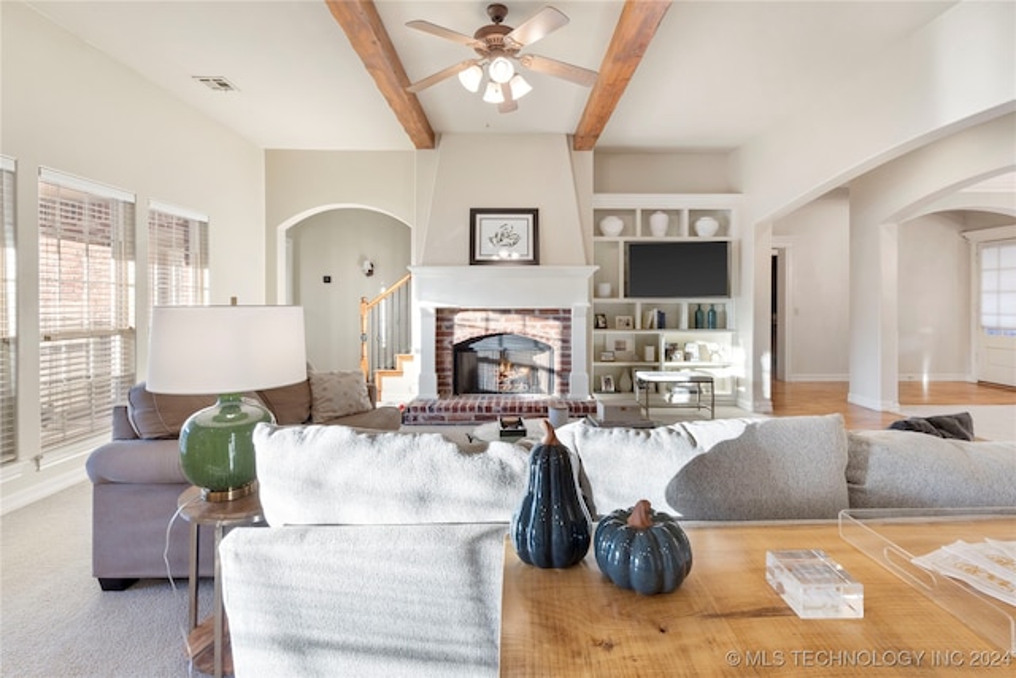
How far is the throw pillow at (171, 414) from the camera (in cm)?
228.7
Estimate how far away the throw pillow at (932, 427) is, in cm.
174.0
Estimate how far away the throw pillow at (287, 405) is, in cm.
318.2
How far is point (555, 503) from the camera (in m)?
0.94
